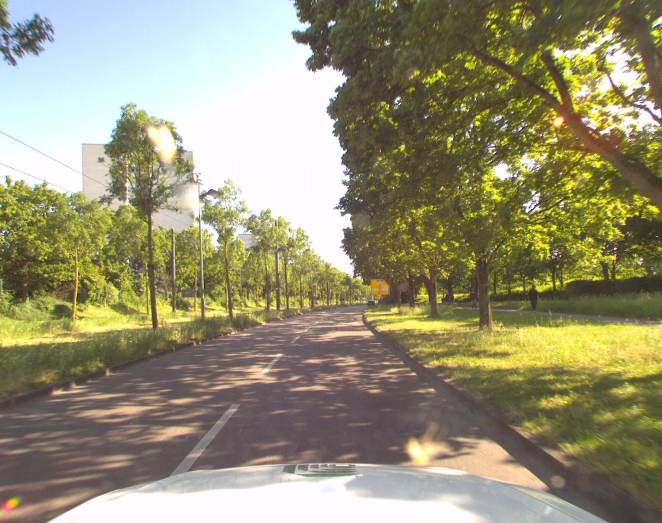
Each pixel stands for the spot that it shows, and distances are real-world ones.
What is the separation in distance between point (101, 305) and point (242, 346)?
41.8 meters

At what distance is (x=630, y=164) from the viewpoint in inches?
309

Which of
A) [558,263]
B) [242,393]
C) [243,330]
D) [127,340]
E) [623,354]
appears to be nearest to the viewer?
[242,393]

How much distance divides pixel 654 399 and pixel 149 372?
872 centimetres

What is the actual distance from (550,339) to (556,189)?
386 centimetres

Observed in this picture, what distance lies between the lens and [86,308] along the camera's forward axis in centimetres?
4612

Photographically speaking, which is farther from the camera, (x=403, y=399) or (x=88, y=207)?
(x=88, y=207)

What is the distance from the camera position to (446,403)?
6.29 meters

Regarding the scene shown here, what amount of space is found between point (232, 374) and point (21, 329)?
15437 millimetres

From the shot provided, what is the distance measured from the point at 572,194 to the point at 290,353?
8.29 m

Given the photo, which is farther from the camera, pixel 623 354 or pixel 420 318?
pixel 420 318

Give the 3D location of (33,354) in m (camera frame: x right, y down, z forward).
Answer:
(-5.55, 1.71, 7.98)

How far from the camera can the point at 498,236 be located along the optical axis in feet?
58.4

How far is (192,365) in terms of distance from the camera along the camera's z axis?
10.0 meters

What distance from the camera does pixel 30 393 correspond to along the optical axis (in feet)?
21.7

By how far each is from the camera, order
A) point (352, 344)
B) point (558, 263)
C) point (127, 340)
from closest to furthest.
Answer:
point (127, 340) → point (352, 344) → point (558, 263)

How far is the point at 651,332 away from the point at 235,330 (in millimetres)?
15947

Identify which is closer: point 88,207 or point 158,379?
point 158,379

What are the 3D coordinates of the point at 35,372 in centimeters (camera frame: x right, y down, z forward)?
(-533, 198, 768)

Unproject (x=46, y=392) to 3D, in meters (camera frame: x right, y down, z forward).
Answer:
(-4.68, 2.12, 6.99)

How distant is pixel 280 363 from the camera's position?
1030cm

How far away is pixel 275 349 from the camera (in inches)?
525

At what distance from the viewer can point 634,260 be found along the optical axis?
5082 centimetres
